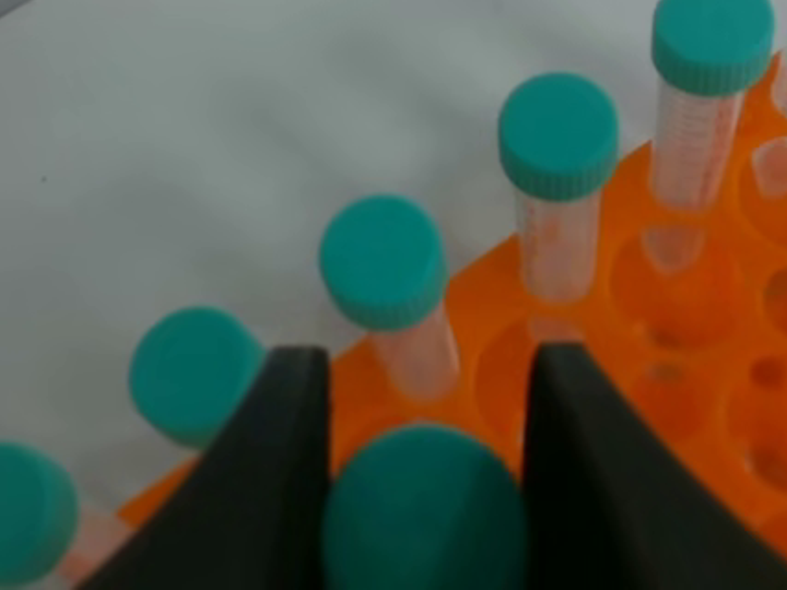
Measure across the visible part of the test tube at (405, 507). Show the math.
True size ≈ 1.9 cm
Endpoints: (327, 507), (522, 507)
Size in pixels = 522 - 327 = 195 px
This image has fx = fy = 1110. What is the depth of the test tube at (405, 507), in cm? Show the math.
Distance = focal length * true size / size in pixels = 1110 * 1.9 / 195 = 10.8 cm
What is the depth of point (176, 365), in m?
0.189
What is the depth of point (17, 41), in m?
0.381
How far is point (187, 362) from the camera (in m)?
0.189
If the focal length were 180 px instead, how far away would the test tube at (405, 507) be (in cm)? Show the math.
Distance = focal length * true size / size in pixels = 180 * 1.9 / 195 = 1.8 cm
